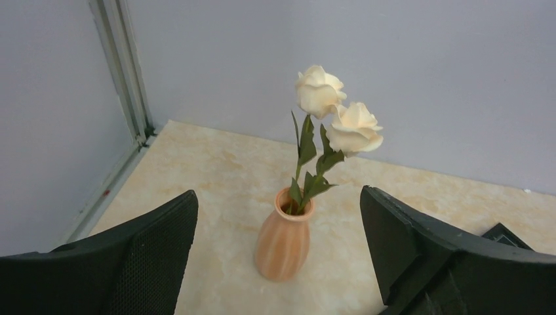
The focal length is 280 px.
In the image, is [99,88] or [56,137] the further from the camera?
[99,88]

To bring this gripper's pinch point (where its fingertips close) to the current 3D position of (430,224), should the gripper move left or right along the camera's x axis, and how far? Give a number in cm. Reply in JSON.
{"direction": "right", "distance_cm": 4.9}

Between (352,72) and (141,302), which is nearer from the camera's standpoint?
(141,302)

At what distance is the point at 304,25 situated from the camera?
1.229 ft

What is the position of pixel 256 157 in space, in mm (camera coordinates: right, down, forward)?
(-44, -1, 476)

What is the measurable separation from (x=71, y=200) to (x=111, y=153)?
100mm

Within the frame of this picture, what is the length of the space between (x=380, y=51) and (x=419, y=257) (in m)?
0.35

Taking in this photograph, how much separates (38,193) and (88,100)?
5.24 inches

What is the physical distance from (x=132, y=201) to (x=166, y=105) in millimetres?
186

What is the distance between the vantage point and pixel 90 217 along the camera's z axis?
0.40 metres

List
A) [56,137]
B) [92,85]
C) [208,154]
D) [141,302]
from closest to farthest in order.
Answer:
1. [141,302]
2. [56,137]
3. [92,85]
4. [208,154]

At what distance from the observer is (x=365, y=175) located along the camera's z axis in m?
0.48

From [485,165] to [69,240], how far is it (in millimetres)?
655

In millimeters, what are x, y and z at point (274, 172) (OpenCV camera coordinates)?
(-13, 25, 457)

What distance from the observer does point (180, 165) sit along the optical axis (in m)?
0.44

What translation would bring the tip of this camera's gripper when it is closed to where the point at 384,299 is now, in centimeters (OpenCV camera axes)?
(4.4, 4.2, -2.9)

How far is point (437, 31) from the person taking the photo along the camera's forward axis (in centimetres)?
35.7

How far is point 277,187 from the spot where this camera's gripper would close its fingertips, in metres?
0.29

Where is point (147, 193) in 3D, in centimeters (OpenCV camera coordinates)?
(-18.9, 5.1, 39.6)

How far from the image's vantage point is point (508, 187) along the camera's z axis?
0.51 m

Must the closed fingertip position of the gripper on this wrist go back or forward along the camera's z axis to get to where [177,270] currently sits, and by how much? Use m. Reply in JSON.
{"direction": "back", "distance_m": 0.033}

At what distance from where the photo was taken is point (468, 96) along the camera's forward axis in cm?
40.9

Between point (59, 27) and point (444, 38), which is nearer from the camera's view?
point (59, 27)

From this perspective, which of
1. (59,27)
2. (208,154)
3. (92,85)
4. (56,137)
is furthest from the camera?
(208,154)

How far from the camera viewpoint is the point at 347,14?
1.174 feet

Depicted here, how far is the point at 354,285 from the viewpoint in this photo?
343mm

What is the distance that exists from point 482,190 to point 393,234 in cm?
49.4
